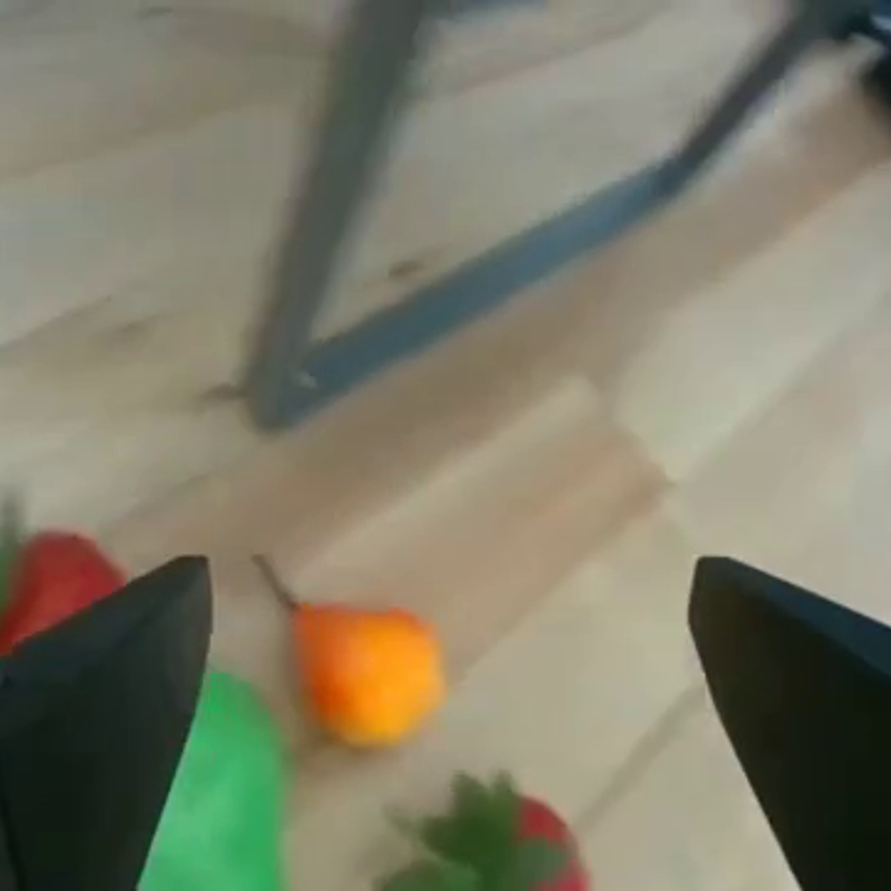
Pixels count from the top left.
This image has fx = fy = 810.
fingertip-to-strawberry at 501,845 distance (inches) = 3.0
Euclidean distance to the green fruit at 221,827 from fingertips (inches) = 3.0
